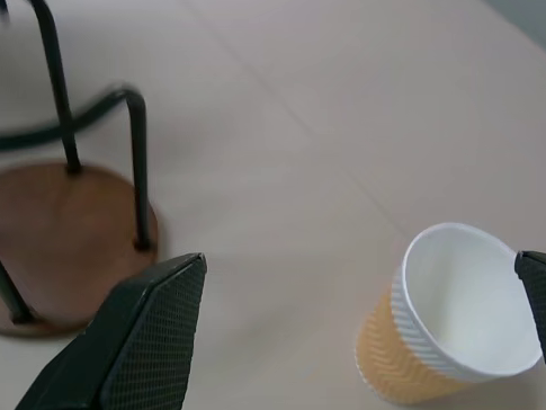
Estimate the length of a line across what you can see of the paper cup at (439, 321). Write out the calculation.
Actual size ≈ 7.3 cm
Opposite edges: (416, 238), (459, 390)
Size in pixels = sqrt((459 - 416)^2 + (390 - 238)^2) = 158 px
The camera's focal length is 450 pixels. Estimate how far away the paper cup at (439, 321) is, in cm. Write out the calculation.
Depth = focal length * actual size / size in pixels = 450 * 7.3 / 158 = 20.8 cm
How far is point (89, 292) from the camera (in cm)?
22.4
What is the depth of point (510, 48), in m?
0.568
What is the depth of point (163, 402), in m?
0.076
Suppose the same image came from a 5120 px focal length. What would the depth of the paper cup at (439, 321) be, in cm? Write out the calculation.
Depth = focal length * actual size / size in pixels = 5120 * 7.3 / 158 = 236.6 cm
